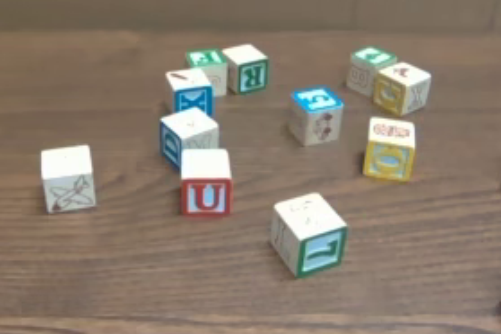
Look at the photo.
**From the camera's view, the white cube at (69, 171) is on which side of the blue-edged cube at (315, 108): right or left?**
left

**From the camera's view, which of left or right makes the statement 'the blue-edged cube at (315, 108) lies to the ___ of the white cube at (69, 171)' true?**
right

